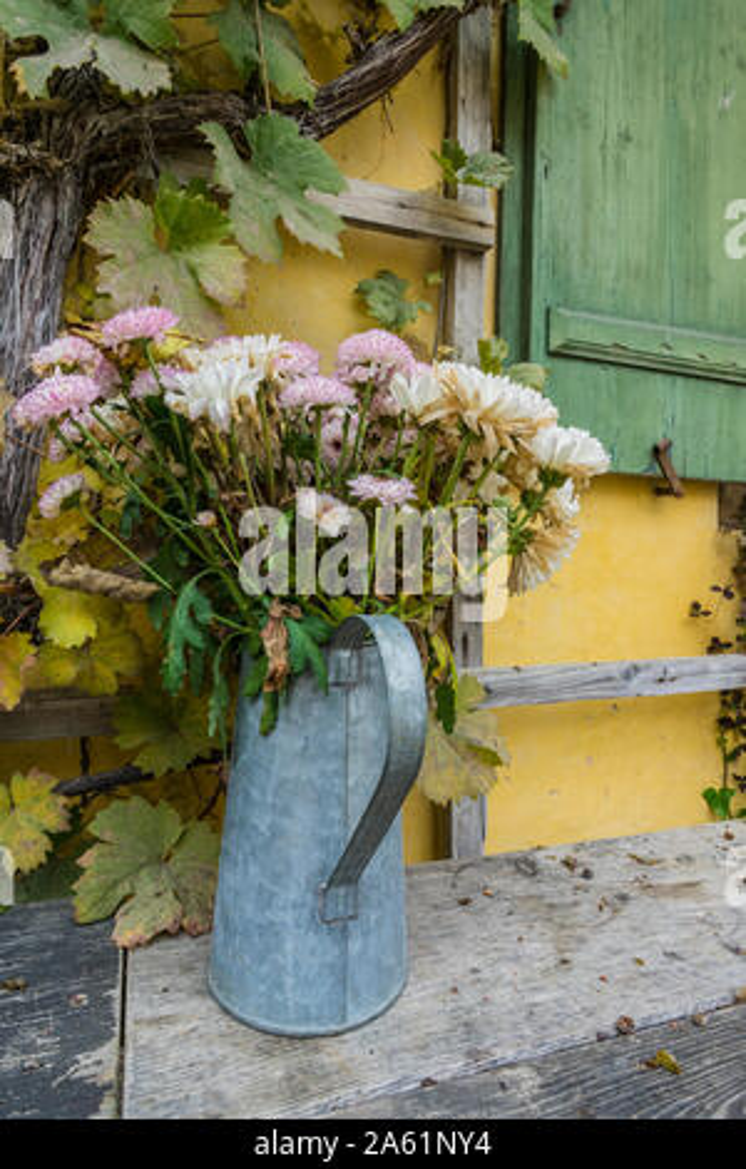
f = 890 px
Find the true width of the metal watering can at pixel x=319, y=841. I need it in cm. My estimate is 13.3 cm.
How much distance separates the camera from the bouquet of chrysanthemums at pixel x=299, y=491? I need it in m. It's 0.645 m away.
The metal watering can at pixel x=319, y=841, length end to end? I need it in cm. I'd guess 31.8 cm.
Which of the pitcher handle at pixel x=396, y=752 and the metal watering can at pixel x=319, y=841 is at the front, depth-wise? The pitcher handle is the nearer one.
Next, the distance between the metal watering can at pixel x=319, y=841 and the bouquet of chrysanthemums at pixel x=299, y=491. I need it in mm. Approximately 262 mm.
